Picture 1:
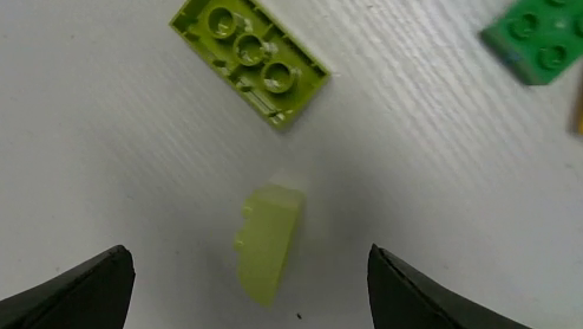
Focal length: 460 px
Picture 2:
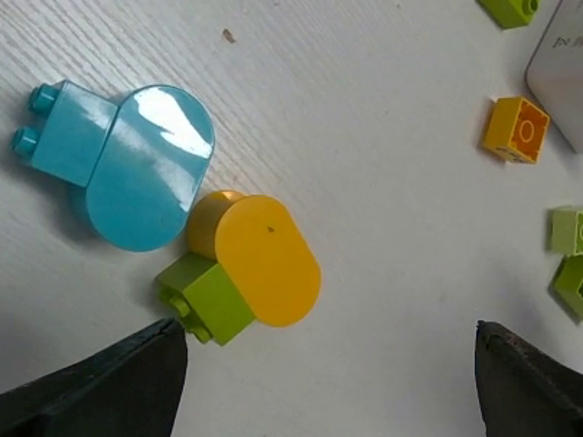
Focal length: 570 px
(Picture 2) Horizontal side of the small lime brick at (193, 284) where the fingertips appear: right
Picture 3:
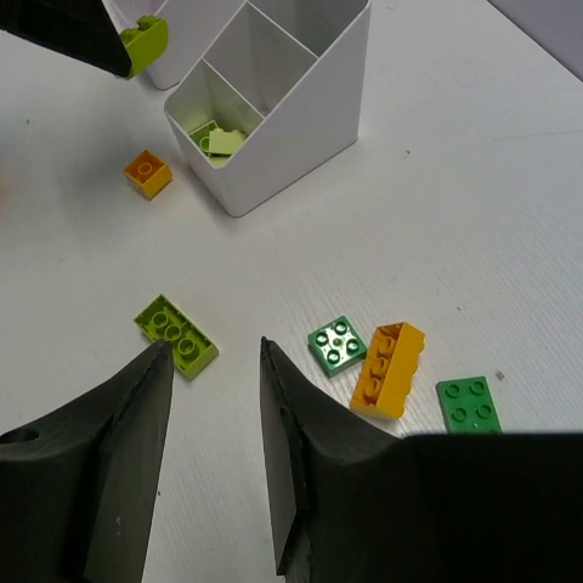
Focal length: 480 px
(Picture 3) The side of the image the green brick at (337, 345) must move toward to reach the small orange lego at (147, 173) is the left.
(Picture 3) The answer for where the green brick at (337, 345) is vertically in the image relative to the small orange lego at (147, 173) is down.
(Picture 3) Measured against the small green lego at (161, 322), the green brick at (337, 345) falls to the right in the image.
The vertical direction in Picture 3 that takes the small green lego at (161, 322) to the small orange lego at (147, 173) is up.
